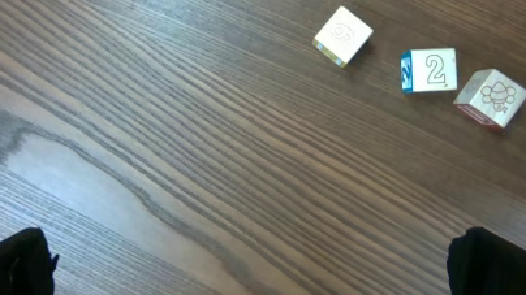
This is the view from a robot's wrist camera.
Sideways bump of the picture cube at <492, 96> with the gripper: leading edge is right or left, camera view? Right.
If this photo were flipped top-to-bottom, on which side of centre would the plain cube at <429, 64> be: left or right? Right.
